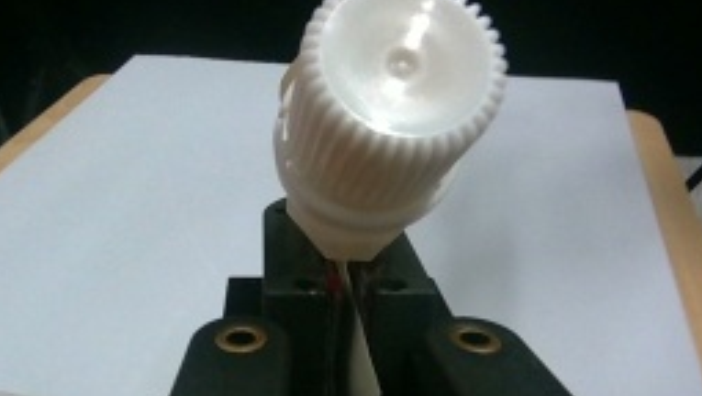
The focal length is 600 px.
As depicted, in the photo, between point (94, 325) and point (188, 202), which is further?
point (188, 202)

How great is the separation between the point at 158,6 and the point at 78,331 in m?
1.196

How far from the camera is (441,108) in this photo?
0.073m

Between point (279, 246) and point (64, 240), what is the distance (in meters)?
0.363

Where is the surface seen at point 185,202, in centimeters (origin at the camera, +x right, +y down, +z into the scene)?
(-12.5, 0.3, 44.0)

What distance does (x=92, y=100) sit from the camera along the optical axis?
582 mm

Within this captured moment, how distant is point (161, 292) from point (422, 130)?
1.060 ft

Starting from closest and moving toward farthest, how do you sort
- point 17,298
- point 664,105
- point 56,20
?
1. point 17,298
2. point 664,105
3. point 56,20

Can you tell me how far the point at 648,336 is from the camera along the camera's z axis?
13.62 inches

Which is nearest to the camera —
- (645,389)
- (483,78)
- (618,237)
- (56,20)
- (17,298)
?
(483,78)

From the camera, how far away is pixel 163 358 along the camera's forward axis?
0.318 meters

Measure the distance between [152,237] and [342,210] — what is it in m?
0.352

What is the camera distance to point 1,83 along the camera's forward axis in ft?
4.671

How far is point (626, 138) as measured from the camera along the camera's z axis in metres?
0.520

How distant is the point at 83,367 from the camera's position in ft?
1.017

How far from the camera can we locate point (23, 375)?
0.996ft

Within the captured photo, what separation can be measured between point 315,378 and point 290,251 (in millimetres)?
20

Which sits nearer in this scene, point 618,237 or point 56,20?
point 618,237

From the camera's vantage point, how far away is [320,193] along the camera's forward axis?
81 mm

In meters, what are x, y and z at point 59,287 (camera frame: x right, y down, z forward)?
(-0.188, 0.058, 0.362)

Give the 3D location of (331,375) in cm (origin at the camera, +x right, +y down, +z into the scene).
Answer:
(-0.3, 2.5, 8.4)

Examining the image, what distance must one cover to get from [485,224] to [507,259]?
0.038 metres

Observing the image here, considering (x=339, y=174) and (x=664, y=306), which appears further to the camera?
(x=664, y=306)
